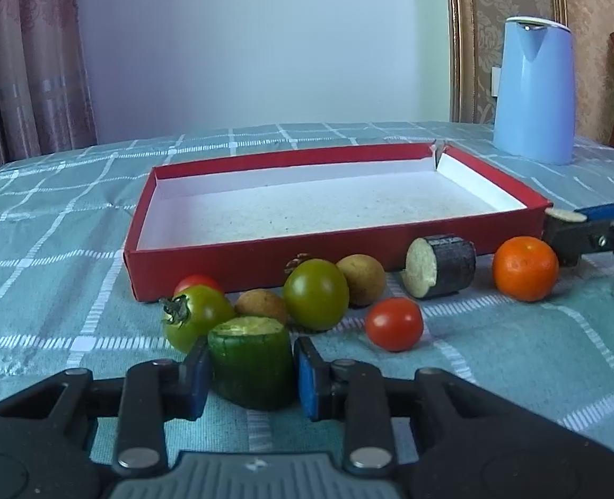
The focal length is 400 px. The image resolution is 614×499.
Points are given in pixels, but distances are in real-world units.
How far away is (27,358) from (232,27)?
120.4 cm

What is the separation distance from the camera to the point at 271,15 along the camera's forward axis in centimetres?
107.2

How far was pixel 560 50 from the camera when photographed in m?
0.466

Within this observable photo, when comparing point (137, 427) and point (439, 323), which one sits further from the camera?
point (439, 323)

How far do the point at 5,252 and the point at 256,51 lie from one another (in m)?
1.066

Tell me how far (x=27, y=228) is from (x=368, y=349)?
335 millimetres

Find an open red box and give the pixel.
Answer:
(336, 245)

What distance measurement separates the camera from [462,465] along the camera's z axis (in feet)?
0.186

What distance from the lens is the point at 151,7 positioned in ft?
3.466

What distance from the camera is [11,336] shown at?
178 millimetres

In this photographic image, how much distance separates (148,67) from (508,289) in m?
1.306

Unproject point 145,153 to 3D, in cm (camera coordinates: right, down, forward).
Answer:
(-24.1, -14.6, 54.7)

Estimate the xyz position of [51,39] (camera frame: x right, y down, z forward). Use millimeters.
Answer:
(-827, -714, 978)

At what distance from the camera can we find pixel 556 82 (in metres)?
0.490

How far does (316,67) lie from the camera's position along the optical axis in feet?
3.745

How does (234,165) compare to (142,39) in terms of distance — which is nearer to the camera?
(234,165)

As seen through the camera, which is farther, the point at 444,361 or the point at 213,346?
the point at 444,361

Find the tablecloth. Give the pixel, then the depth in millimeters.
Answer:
[2, 258], 264 millimeters

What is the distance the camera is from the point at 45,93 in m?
1.008

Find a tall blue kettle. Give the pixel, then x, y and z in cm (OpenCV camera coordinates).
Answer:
(535, 88), at (36.7, -24.7, 50.9)
